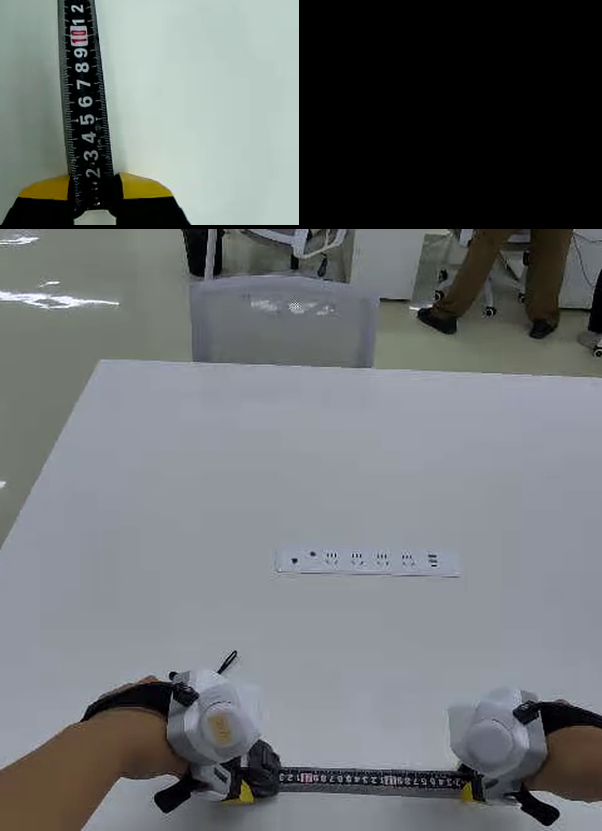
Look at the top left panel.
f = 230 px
What's the depth to the blade at [79, 49]?
A) 2.8 cm
B) 25.4 cm
C) 12.2 cm
D) 5.9 cm
Answer: C
Say the depth of pixel [59, 145].
A) 25.0 cm
B) 12.8 cm
C) 48.6 cm
D) 94.7 cm
Answer: B
farther from camera: pixel [2, 109] than pixel [263, 197]?
A) No
B) Yes
Answer: A
Please verify whether the lens is less than 9 cm from pixel [145, 146].
A) Yes
B) No
Answer: B
Please tell me the depth of pixel [226, 164] as seen from the camera.
A) 14.9 cm
B) 10.0 cm
Answer: A
What's the camera's distance to pixel [30, 3]?
A) 6.0 cm
B) 28.1 cm
C) 12.9 cm
D) 60.9 cm
Answer: C
